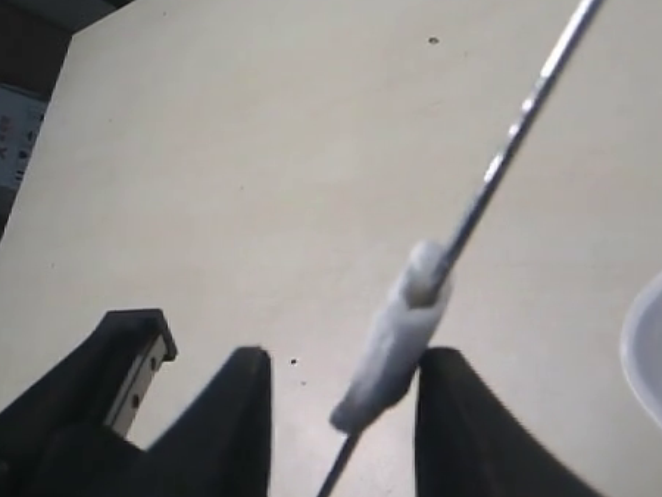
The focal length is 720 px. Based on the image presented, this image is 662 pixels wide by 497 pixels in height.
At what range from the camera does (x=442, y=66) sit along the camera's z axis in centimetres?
41.4

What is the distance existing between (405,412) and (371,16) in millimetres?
265

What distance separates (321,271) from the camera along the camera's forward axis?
43.8cm

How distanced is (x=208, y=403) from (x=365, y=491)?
0.286m

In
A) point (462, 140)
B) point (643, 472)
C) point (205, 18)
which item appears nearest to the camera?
point (643, 472)

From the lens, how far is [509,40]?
380 millimetres

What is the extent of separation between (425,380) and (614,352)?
8.22 inches

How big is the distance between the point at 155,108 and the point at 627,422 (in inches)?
21.29

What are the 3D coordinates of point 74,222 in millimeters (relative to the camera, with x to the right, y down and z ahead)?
(-263, -27, 753)

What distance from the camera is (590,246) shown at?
0.311 meters

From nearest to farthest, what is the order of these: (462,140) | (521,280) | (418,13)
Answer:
(521,280)
(462,140)
(418,13)

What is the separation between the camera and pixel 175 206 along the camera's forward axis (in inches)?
23.66

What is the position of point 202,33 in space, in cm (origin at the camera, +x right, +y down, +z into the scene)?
(-12.0, -20.1, 67.0)

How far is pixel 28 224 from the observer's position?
0.857 metres

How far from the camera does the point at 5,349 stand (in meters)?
0.783

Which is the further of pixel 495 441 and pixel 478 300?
pixel 478 300

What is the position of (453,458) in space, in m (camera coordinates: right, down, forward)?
(0.015, 0.026, 0.092)

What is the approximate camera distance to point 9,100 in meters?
1.644

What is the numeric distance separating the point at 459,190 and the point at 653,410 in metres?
0.152

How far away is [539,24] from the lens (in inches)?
14.54

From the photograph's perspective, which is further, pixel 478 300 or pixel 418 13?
pixel 418 13

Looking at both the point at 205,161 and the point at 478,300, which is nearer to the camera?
the point at 478,300

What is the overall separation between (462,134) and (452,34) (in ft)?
0.232
